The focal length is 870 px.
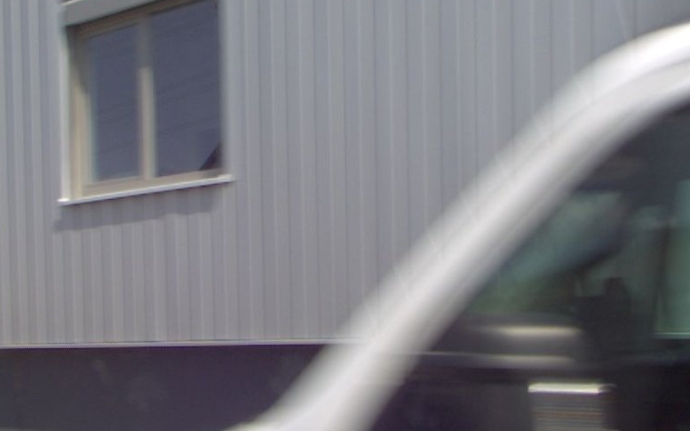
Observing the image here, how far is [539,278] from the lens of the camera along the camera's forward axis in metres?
1.84

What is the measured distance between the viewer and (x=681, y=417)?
3.36 meters

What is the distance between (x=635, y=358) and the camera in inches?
64.3

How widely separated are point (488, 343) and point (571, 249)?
252 mm

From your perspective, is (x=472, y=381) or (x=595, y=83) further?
(x=595, y=83)

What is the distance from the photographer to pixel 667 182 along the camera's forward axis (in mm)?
1677

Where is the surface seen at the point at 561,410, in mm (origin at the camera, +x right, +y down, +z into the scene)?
(387, 342, 1601)

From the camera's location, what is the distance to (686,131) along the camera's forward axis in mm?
1724

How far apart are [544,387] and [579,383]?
125 millimetres

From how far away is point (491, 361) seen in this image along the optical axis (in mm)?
1533

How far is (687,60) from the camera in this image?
5.78 feet

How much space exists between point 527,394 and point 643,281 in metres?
0.28

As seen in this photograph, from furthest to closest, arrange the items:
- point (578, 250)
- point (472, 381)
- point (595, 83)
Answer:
point (595, 83)
point (578, 250)
point (472, 381)

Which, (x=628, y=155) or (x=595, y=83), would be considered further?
(x=595, y=83)

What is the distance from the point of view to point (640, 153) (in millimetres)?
1765

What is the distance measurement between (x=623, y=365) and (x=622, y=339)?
62 mm

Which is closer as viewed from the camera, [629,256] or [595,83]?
[629,256]

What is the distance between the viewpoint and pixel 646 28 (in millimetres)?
1866

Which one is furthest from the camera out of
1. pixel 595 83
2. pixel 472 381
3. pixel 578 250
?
pixel 595 83

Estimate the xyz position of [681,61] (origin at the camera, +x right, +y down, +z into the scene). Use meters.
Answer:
(0.61, -0.26, 1.76)

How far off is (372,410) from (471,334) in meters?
0.35

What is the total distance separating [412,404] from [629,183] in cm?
58

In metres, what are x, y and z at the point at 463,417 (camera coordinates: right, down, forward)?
(0.24, 0.40, 1.80)
